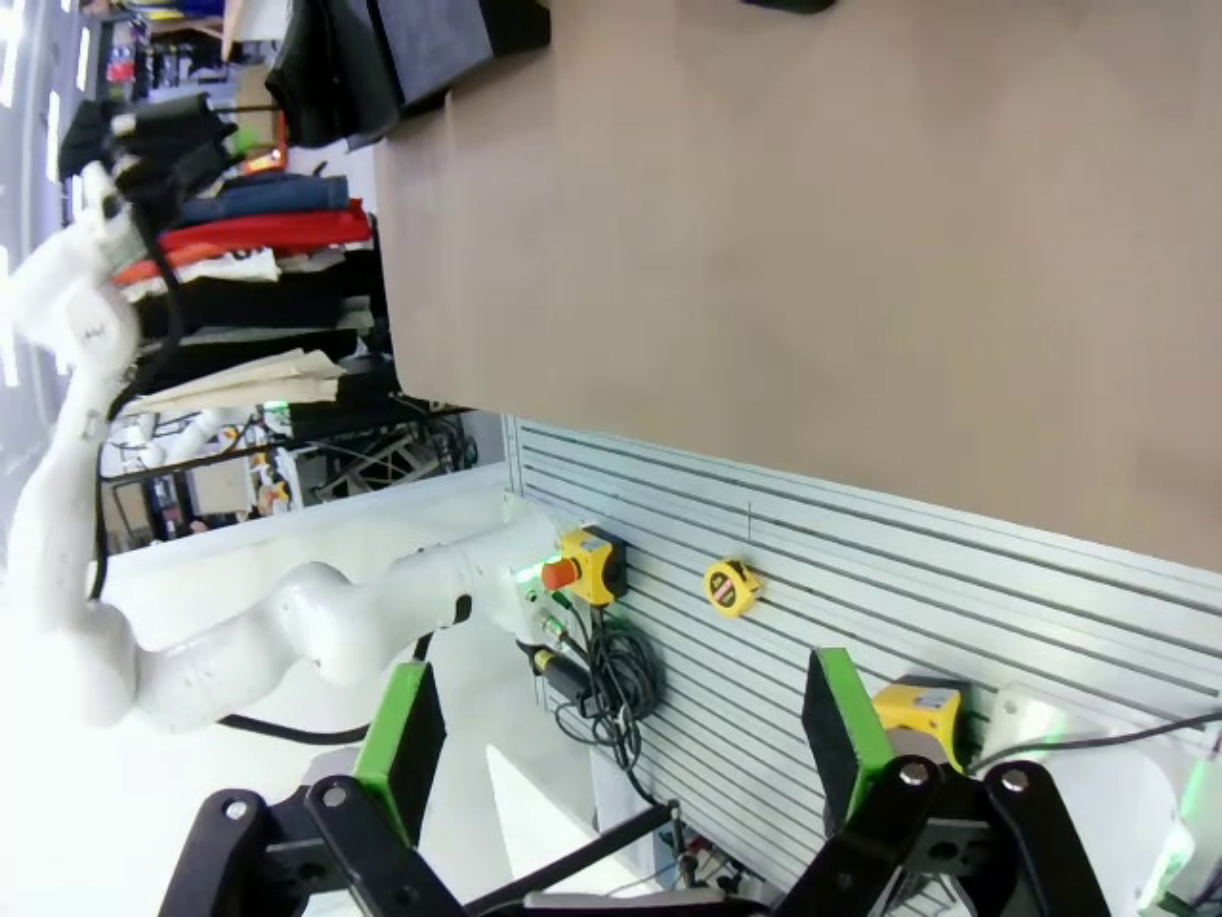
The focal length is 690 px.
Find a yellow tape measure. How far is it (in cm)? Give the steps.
Pixel: (732, 587)
Edges: (710, 566), (749, 606)
Apparent span = sqrt((749 - 710)**2 + (606 - 566)**2) = 56 px
Actual span ~ 6.0 cm
Depth = focal length * actual span / apparent span = 690 * 6.0 / 56 = 73.9 cm
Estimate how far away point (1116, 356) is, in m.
0.269
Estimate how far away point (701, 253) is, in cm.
48.0
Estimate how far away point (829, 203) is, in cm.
38.3
